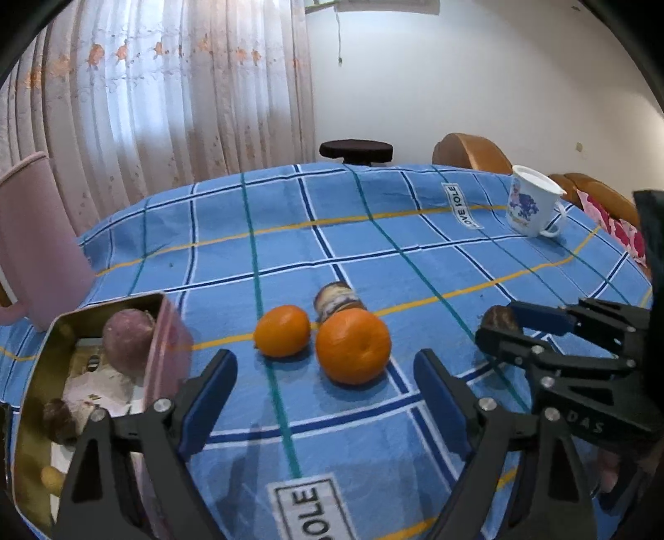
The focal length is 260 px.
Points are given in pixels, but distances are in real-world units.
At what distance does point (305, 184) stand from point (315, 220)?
0.189 feet

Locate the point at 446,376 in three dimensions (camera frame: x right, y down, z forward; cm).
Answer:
(4.7, 3.6, 8.6)

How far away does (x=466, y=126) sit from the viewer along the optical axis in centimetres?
177.4

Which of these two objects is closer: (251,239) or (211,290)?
(211,290)

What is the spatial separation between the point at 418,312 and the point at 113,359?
0.24 m

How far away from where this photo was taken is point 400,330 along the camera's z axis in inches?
7.38

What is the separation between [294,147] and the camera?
6.327 ft

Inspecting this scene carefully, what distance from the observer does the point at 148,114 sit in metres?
0.71

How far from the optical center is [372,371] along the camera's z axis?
141 mm

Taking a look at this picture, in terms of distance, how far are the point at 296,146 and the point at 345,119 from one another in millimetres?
607

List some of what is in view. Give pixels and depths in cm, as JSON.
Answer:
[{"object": "blue checked tablecloth", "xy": [374, 258], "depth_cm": 26.2}, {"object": "pink tin box", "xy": [168, 345], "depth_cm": 13.9}, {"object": "purple fruit", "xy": [129, 339], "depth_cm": 13.2}, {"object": "dark stool", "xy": [355, 150], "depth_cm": 175.1}]

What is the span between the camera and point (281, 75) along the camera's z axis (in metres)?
1.44

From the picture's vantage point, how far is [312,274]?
245mm

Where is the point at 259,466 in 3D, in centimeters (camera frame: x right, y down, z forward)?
(-3.6, 10.2, 11.2)

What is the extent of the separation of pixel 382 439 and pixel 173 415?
112 millimetres

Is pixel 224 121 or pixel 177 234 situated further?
pixel 224 121

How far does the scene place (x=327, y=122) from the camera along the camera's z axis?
83.21 inches

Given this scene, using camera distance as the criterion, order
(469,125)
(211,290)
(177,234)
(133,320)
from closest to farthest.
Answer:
(133,320) → (211,290) → (177,234) → (469,125)
